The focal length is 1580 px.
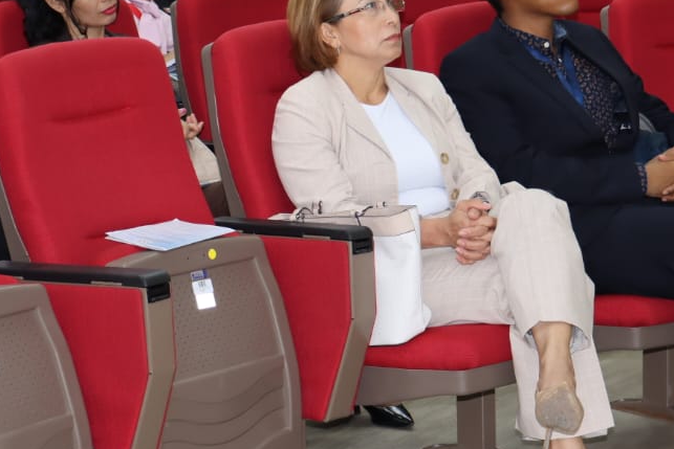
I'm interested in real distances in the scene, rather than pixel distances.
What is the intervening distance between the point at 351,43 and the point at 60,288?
89 centimetres

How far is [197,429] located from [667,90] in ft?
5.21

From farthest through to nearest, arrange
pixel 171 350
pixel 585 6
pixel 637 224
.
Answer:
1. pixel 585 6
2. pixel 637 224
3. pixel 171 350

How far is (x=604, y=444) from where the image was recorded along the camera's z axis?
3647 millimetres

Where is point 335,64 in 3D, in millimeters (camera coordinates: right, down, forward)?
(-2, -341, 3369)

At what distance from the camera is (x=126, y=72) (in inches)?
122

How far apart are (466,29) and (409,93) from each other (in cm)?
36

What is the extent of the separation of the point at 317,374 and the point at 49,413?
632 millimetres

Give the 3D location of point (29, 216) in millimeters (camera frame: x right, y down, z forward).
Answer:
(-553, -15, 2890)

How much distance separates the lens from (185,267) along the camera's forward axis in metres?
2.91

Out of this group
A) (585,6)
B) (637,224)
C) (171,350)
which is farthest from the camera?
(585,6)

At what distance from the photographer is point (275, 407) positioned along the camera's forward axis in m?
3.02

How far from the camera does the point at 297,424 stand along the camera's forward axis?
3.06 metres

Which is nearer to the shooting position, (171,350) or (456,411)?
(171,350)

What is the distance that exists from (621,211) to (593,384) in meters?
0.42

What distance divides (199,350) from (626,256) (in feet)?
3.04

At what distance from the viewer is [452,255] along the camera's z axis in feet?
10.5

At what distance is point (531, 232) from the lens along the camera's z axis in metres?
3.08

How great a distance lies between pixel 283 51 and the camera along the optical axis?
11.1 feet

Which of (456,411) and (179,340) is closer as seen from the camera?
(179,340)

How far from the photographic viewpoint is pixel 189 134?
3683 millimetres

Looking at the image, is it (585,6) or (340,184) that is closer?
(340,184)

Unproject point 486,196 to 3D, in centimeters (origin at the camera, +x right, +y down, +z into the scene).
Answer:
(32, -6, 336)
